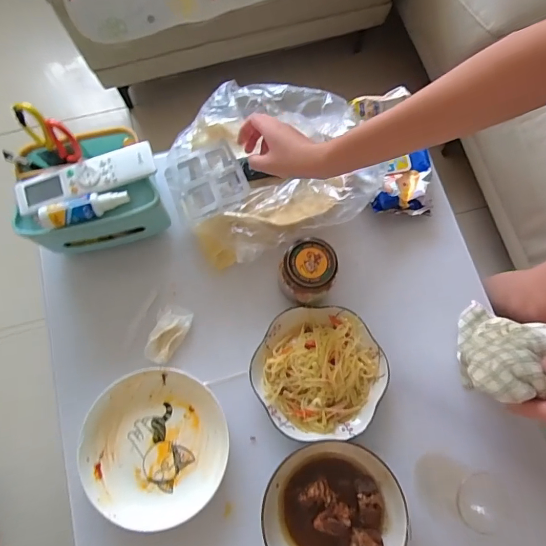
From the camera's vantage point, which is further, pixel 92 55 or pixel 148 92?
pixel 148 92

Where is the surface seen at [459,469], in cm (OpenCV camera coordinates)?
(26.2, 27.7, 55.4)

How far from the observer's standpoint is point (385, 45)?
51.53 inches

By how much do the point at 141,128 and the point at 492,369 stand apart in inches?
48.90

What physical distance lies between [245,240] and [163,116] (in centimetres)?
90.2

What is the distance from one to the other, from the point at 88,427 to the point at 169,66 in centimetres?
92.5

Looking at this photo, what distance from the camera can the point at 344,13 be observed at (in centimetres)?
107.2

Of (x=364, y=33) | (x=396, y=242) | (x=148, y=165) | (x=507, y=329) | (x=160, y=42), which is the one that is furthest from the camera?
(x=364, y=33)

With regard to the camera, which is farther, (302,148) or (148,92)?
(148,92)

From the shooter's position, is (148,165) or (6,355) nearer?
(148,165)

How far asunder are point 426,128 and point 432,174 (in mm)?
299

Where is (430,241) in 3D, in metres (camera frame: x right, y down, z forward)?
(0.266, -0.053, 0.665)

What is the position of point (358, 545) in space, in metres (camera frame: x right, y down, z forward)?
(0.111, 0.353, 0.511)

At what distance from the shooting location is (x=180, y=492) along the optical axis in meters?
0.547

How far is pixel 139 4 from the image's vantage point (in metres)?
0.843

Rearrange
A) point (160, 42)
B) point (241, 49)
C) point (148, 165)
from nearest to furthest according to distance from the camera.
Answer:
point (148, 165)
point (160, 42)
point (241, 49)

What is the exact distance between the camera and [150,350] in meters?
0.593

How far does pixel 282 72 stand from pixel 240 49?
0.669 feet

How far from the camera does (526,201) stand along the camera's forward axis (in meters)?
0.823

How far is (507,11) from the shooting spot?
2.668ft

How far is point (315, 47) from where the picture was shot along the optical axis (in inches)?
48.35

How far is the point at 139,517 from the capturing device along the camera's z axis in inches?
20.76

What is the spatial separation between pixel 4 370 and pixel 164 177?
958 mm
